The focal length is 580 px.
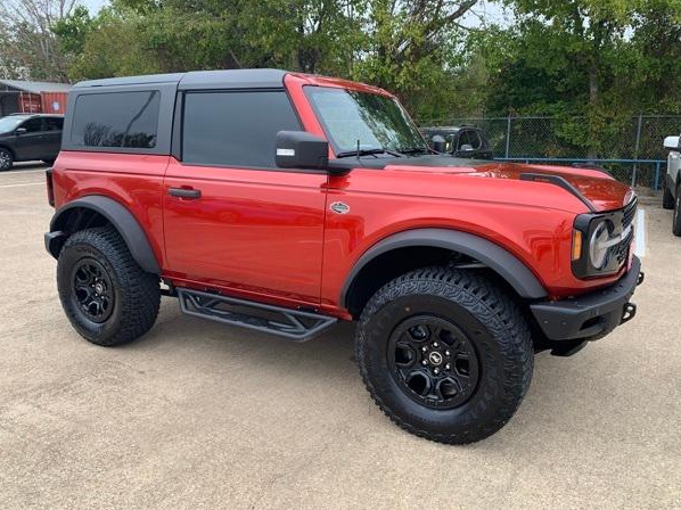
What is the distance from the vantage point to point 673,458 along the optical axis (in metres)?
2.88

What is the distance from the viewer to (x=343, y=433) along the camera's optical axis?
3.12 m

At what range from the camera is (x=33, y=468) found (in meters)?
2.76

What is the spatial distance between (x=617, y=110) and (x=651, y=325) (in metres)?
10.3

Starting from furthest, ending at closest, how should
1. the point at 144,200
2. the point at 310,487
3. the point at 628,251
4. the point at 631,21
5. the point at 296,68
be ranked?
the point at 296,68 → the point at 631,21 → the point at 144,200 → the point at 628,251 → the point at 310,487

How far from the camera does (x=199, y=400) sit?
3.46 m

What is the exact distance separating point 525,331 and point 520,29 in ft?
38.3

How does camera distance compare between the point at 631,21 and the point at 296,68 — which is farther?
the point at 296,68

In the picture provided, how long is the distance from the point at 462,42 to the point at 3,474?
42.4 ft

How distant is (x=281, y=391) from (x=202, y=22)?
13.8 meters

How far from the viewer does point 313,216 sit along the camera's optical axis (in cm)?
326

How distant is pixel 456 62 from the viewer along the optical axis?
44.0ft

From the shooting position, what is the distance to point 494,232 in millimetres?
2788

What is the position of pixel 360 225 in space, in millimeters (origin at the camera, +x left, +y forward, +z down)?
(-107, 3124, -156)

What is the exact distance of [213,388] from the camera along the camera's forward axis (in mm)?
3616

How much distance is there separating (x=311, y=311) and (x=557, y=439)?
153cm

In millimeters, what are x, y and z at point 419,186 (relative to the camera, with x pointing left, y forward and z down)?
(-408, 3001, -355)

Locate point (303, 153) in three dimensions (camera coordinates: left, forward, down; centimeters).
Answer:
(19, 294, -52)

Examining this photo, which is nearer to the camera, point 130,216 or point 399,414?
point 399,414

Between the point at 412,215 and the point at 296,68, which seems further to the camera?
the point at 296,68

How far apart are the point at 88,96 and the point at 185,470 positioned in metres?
2.93

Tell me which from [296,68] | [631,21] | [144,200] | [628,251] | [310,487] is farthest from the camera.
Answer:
[296,68]

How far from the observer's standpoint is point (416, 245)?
2943 millimetres
